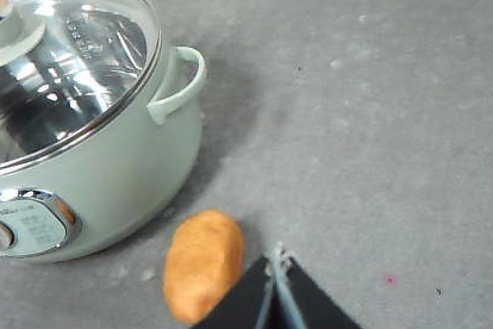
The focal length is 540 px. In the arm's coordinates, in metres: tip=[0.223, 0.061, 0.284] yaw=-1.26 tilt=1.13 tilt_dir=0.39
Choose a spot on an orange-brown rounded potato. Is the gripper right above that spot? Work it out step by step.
Orange-brown rounded potato: at (204, 260)
Where the gripper would land: below the picture
Gap right in the picture ≈ -0.089 m
Gap up in the picture ≈ 0.145 m
Picture right, in the arm's axes = (cos(yaw), sin(yaw)) = (cos(-1.26), sin(-1.26)) = (0.306, -0.952)
Picture up, in the arm's axes = (-sin(yaw), cos(yaw)) = (0.952, 0.306)
Move = gap right * picture right + gap up * picture up = -0.089 * (0.306, -0.952) + 0.145 * (0.952, 0.306) = (0.111, 0.129) m
New position = tip + move = (0.223, 0.061) + (0.111, 0.129) = (0.334, 0.190) m
Length of the move = sqrt(0.111^2 + 0.129^2) = 0.170 m
Lined up (within 0.02 m)? 0.170 >= 0.02, so no
